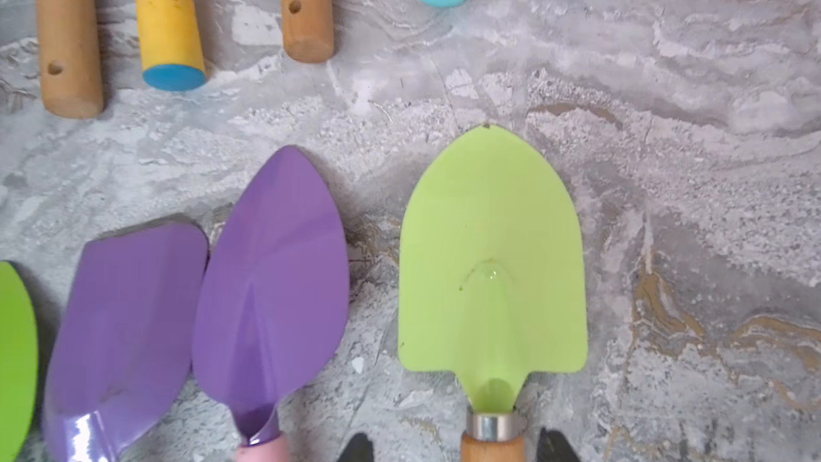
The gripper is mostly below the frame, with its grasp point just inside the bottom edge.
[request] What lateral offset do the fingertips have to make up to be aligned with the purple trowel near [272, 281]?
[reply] 7.5 cm to the left
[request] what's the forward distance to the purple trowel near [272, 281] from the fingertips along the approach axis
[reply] 8.0 cm
